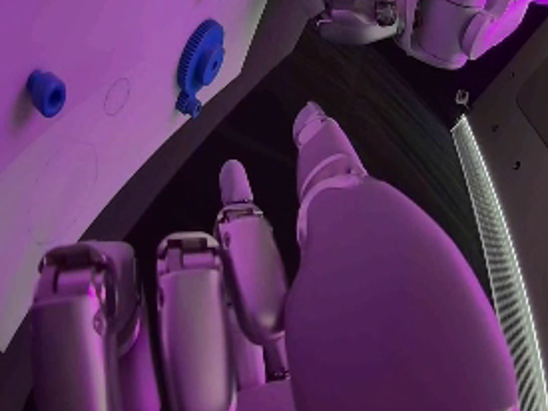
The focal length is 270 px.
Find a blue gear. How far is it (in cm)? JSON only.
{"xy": [204, 56], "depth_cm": 21.2}
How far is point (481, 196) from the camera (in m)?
1.94
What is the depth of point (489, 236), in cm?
174.7
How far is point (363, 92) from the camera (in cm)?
156.6
